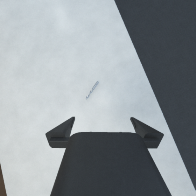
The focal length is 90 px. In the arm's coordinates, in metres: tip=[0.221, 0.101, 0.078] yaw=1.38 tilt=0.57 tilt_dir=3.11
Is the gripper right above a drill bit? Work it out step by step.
Drill bit: pixel (92, 89)
Going straight down, the gripper lands at: (104, 112)
Offset right in the image ≈ -0.038 m
Offset up in the image ≈ 0.072 m
Image right, in the arm's axes = (cos(yaw), sin(yaw)) = (cos(1.38), sin(1.38)) = (0.190, 0.982)
Image up, in the arm's axes = (-sin(yaw), cos(yaw)) = (-0.982, 0.190)
Move = offset right × image right + offset up × image up = -0.038 × (0.190, 0.982) + 0.072 × (-0.982, 0.190) = (-0.078, -0.024) m
Target = tip + move = (0.221, 0.101) + (-0.078, -0.024) = (0.143, 0.077) m
Distance to move = √((-0.078)² + (-0.024)²) = 0.082 m
Lined up (within 0.02 m)? 0.082 ≥ 0.02, so no
